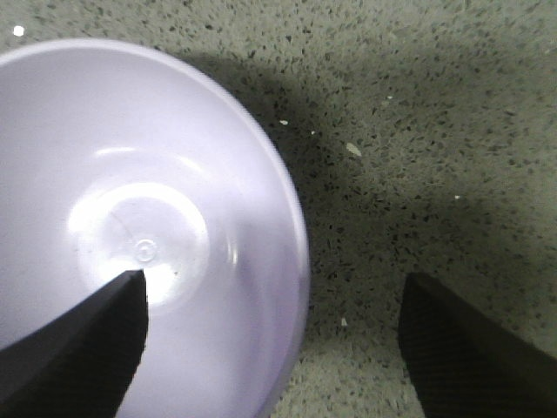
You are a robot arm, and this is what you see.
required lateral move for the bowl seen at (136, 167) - left
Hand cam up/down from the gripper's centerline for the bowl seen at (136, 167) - up
